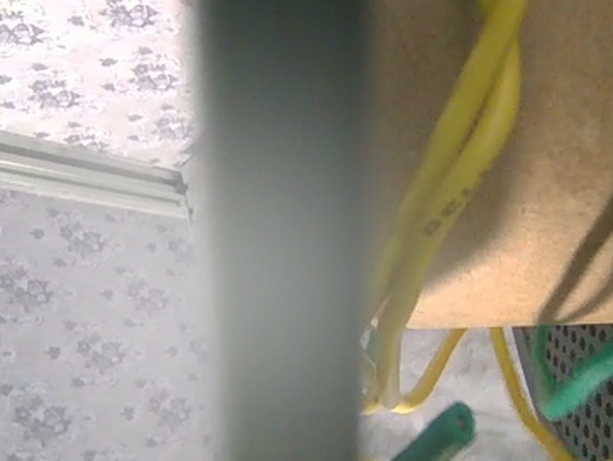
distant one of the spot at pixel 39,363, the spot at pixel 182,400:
The spot at pixel 182,400
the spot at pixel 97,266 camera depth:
64.3 centimetres
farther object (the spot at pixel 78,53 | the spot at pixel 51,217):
The spot at pixel 51,217
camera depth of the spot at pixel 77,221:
65.1 centimetres
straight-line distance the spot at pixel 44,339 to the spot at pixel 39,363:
2.3 centimetres
